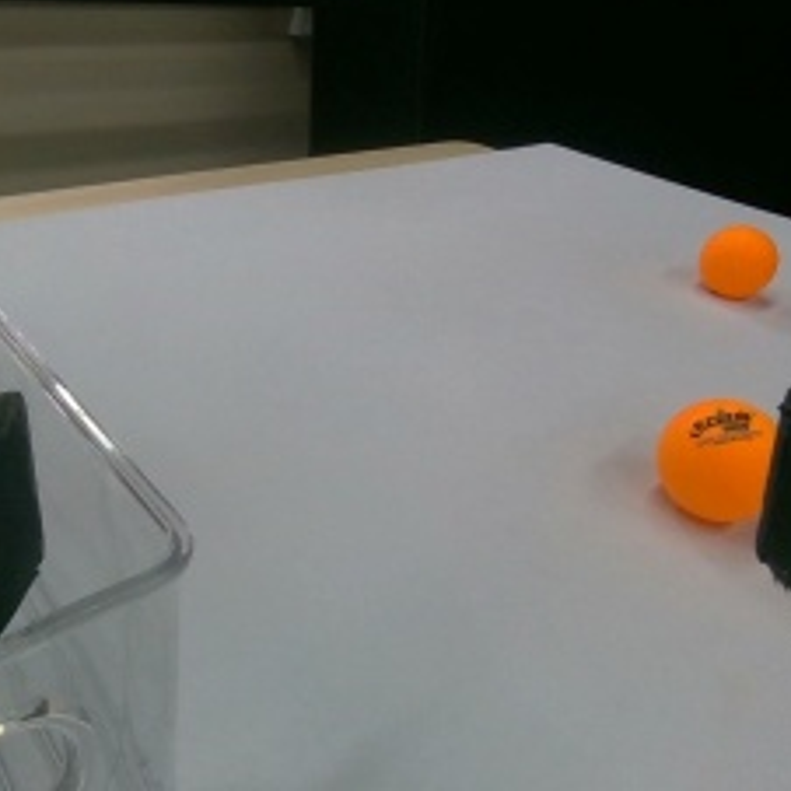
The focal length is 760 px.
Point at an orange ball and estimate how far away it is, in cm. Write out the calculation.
Location: (740, 257)
Edge pixels: (704, 244), (773, 279)
Apparent size = sqrt((773 - 704)^2 + (279 - 244)^2) = 77 px
Actual size ≈ 4.0 cm
Distance from the camera = focal length * actual size / apparent size = 760 * 4.0 / 77 = 39.5 cm
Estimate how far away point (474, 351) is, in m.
0.34
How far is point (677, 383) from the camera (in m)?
0.34
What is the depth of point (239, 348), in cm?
32.6
